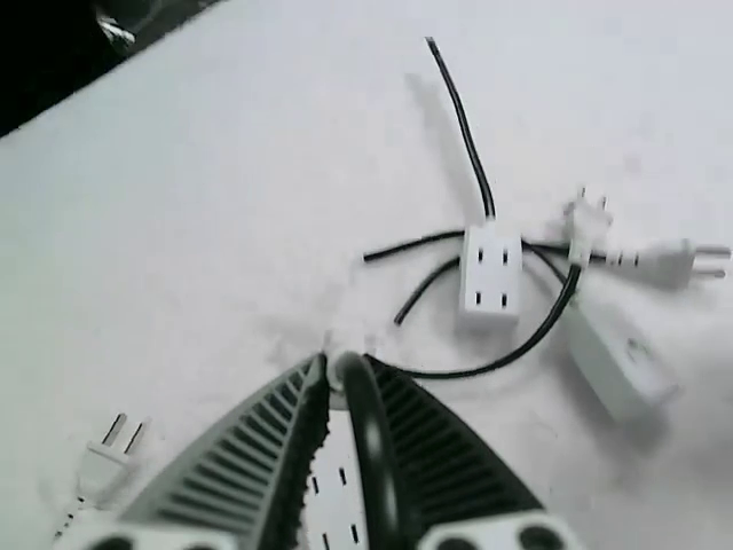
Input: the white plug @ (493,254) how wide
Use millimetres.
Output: approximately 27 millimetres
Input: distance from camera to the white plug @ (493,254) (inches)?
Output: approximately 9.8 inches
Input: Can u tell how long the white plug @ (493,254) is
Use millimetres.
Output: approximately 52 millimetres
